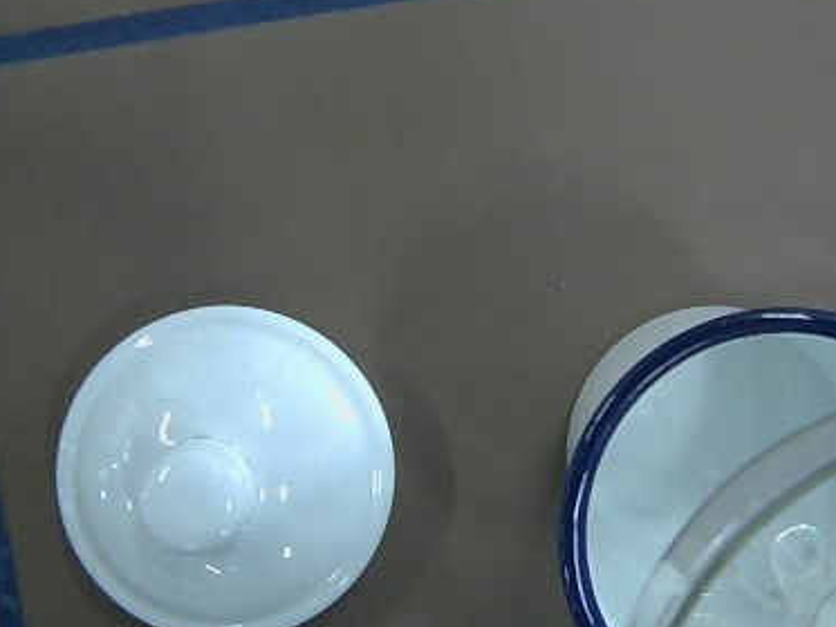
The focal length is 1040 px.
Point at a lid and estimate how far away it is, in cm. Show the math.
Pixel: (225, 444)
Edge pixels: (57, 474), (393, 474)
Span in pixels = 393 - 57 = 336 px
True span ~ 10.5 cm
Depth = focal length * true span / span in pixels = 1040 * 10.5 / 336 = 32.5 cm
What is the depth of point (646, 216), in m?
0.351
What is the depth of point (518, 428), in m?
0.350
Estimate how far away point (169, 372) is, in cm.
32.9
